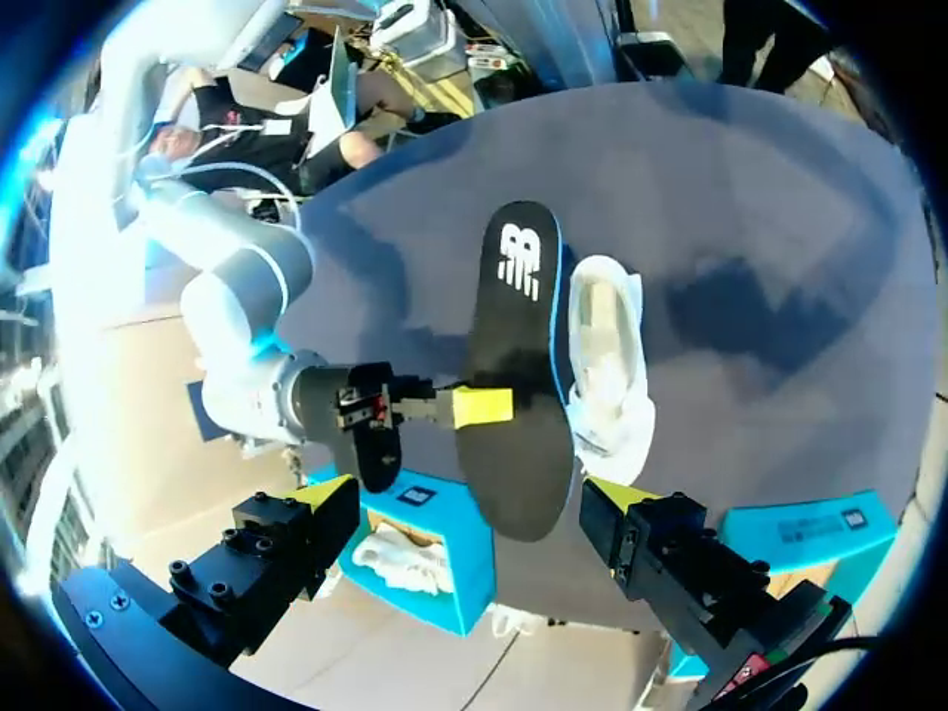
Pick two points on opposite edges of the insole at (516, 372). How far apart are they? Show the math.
Real size ≈ 6.7 cm
Edge pixels: (462, 375), (556, 370)
Size in pixels = √((556 − 462)² + (375 − 370)²) = 94 px
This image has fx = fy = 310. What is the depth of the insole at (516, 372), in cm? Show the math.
Depth = focal length × real size ÷ size in pixels = 310 × 6.7 ÷ 94 = 22.1 cm
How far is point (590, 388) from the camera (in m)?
0.31
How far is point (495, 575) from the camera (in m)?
0.54
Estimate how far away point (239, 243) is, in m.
0.27
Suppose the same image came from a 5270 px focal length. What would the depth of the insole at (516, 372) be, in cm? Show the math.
Depth = focal length × real size ÷ size in pixels = 5270 × 6.7 ÷ 94 = 375.6 cm
